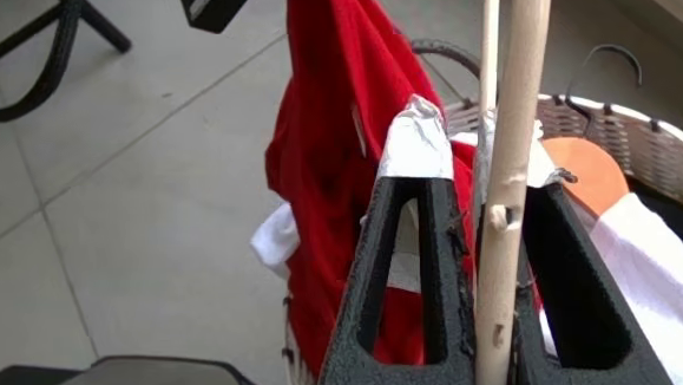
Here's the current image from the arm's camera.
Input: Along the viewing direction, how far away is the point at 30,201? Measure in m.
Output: Relative to the camera, the point at 30,201 sits at a depth of 1.254 meters.
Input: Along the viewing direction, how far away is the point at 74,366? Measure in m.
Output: Relative to the camera, the point at 74,366 sits at a depth of 1.068 meters.
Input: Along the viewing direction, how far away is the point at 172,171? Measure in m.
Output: Relative to the camera, the point at 172,171 sits at a depth of 1.171 meters.
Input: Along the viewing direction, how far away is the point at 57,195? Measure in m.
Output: Relative to the camera, the point at 57,195 sits at a depth of 1.237 meters.
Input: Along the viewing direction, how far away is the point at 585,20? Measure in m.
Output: Relative to the camera, the point at 585,20 sits at a depth of 1.021 meters.
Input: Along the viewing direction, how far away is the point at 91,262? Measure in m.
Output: Relative to the camera, the point at 91,262 sits at a depth of 1.147 meters.
